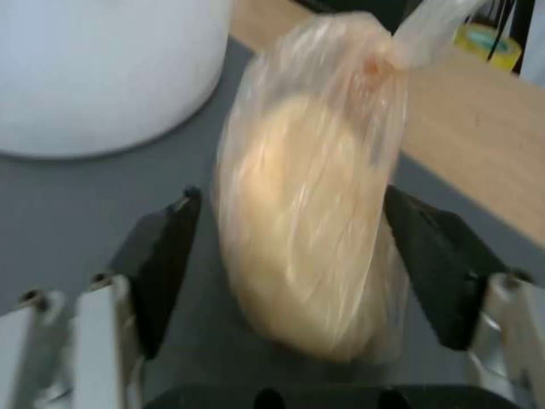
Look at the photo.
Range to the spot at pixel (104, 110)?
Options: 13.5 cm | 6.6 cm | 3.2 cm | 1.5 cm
13.5 cm
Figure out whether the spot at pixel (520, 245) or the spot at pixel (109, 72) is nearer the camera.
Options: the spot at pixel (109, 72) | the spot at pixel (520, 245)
the spot at pixel (109, 72)
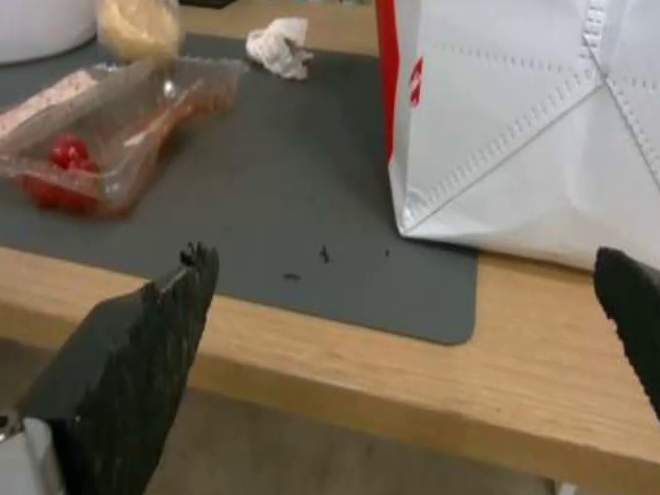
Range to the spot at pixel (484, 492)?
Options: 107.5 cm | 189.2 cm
107.5 cm
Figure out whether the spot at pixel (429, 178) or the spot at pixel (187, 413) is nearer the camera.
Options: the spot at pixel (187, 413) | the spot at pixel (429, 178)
the spot at pixel (429, 178)
